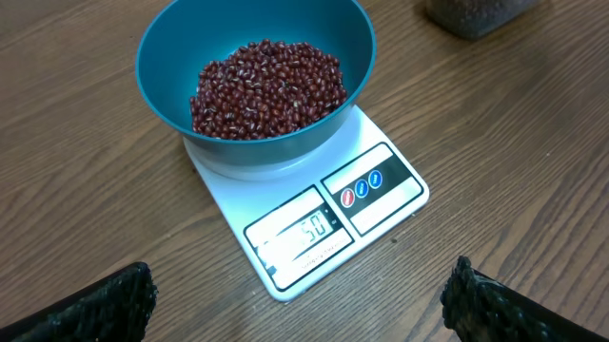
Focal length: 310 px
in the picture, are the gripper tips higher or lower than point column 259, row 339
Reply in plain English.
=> In the picture, the gripper tips appear higher than point column 259, row 339.
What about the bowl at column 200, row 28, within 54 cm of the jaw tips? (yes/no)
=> Yes
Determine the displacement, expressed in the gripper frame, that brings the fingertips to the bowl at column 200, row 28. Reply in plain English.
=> In the gripper frame, the offset from the fingertips to the bowl at column 200, row 28 is 8.9 cm to the left, 6.7 cm up and 21.7 cm forward.
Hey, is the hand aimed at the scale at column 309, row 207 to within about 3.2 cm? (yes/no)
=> No
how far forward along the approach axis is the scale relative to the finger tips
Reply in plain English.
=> To be level with the scale, the gripper must still advance 13.8 cm.
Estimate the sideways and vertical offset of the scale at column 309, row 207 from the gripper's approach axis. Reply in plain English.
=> The in-plane displacement from the gripper axis to the scale at column 309, row 207 amounts to 0.4 cm to the right and 6.1 cm down.
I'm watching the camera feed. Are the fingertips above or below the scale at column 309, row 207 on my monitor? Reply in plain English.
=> In the camera image, the fingertips are below the scale at column 309, row 207.
